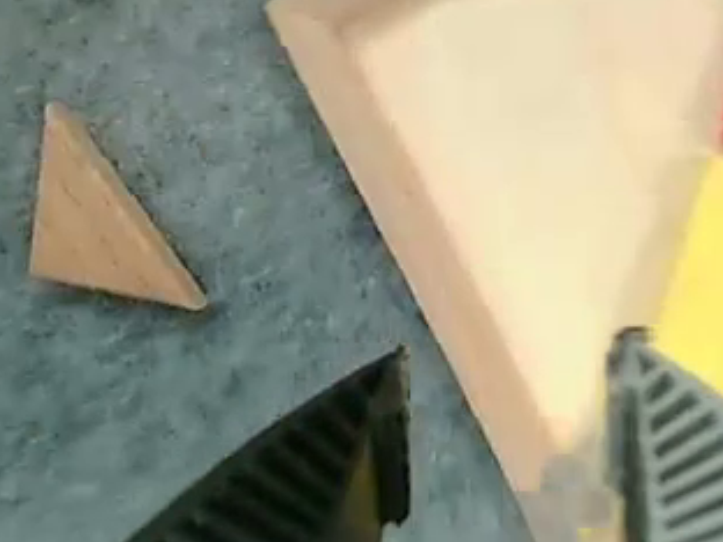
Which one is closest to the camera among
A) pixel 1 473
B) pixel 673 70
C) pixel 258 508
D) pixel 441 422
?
pixel 258 508

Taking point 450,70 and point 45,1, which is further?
point 45,1

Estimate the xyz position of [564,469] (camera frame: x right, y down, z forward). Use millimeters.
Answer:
(38, 37, 194)

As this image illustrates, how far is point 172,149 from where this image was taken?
21.3 cm

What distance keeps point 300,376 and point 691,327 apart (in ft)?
0.251

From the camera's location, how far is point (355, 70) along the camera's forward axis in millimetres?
198

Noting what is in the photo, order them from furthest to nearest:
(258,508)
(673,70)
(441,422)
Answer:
(441,422) → (673,70) → (258,508)

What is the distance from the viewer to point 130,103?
0.215 meters

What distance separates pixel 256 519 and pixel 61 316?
13.3 cm

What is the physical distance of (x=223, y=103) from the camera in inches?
8.25

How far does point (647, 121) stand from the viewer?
18.5cm

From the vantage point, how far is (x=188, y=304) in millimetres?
207

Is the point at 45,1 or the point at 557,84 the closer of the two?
the point at 557,84

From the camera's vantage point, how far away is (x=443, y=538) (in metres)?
0.205

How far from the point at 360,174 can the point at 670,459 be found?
0.109m

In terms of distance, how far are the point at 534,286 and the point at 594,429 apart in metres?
0.029

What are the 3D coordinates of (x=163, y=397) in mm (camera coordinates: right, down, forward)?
(-40, 25, 218)

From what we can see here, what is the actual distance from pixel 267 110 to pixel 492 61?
4.6 cm

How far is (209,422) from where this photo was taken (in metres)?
0.215

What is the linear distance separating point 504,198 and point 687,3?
4.8 centimetres

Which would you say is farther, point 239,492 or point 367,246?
point 367,246

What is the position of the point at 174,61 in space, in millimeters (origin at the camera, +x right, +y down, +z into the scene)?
(-37, -42, 211)

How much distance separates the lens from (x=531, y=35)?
0.189 metres
